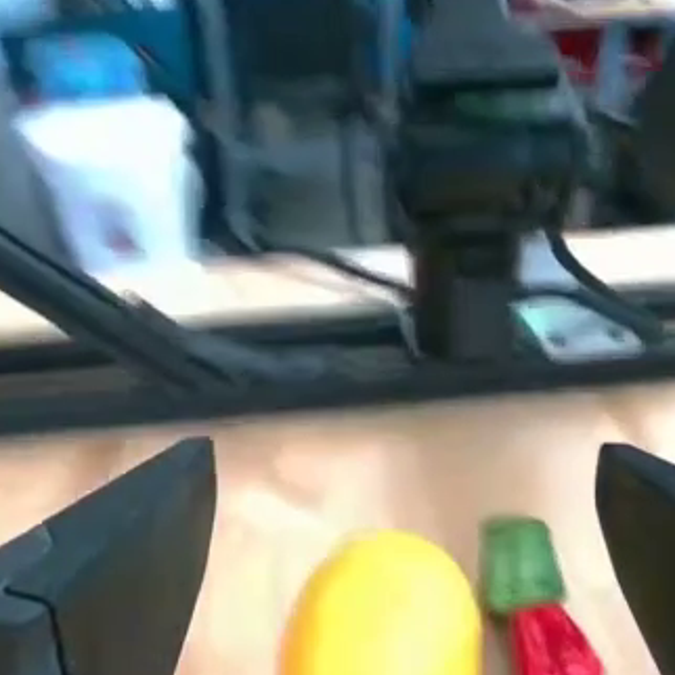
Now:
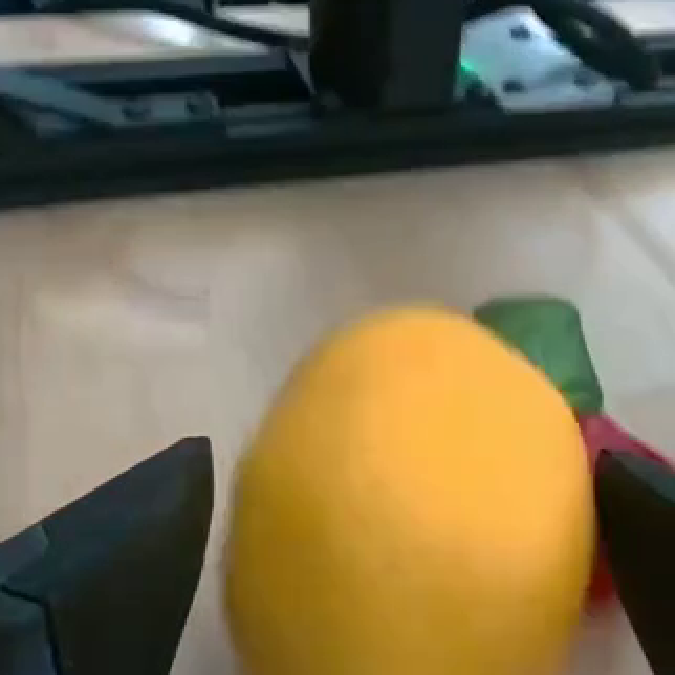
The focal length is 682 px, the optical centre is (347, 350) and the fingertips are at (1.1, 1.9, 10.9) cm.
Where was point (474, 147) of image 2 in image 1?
[532, 382]
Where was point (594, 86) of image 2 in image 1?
[624, 339]
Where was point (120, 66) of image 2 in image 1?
[280, 324]
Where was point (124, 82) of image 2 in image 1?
[280, 338]
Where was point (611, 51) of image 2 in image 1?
[633, 316]
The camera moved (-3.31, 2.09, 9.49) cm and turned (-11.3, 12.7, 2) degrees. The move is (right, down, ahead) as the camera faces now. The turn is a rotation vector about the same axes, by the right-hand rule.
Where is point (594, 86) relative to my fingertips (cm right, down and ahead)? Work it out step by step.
In image 1: (624, 339)
Lens distortion: small
With the camera's turn undone = (624, 339) rotated by (11.3, -12.7, -2) degrees = (461, 200)
Disparity in x = 461 - 594 = -133 px
Pixels from centre = 461 - 347 = 114 px
Depth = (focal length * move right - pixels from centre * move ahead) / disparity = (682 * (-3.31) - 114 * 9.49) / (-133) = (-2257.42 - 1081.86) / (-133) = -3339.28 / (-133) = 25.1 cm
Right of the camera = (x - centre x) * depth / focal length = (594 - 347) * 25.1 / 682 = 9.1 cm
Down from the camera = (y - centre y) * depth / focal length = (86 - 350) * 25.1 / 682 = -9.7 cm
From the fingertips = (right, down, depth) - fingertips = (9.1, -9.7, 25.1) - (1.1, 1.9, 10.9) = (8.0, -11.6, 14.2) cm
Would closing now pinch that exact spot? no
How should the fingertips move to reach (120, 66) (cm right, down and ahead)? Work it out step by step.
In image 1: (280, 324)
Lens distortion: small
With the camera's turn undone = (280, 324) rotated by (11.3, -12.7, -2) degrees = (113, 187)
Disparity in y = 187 - 66 = 121 px
Pixels from centre = 187 - 350 = -163 px
Depth = (focal length * move down - pixels from centre * move ahead) / disparity = (682 * 2.09 - (-163) * 9.49) / 121 = (1425.38 - (-1546.87)) / 121 = 2972.25 / 121 = 24.6 cm
Right of the camera ≈ -8.3 cm
Down from the camera ≈ -10.4 cm
From the fingertips = (right, down, depth) - fingertips = (-8.3, -10.4, 24.6) - (1.1, 1.9, 10.9) = (-9.4, -12.3, 13.7) cm
Would closing now pinch that exact spot? no
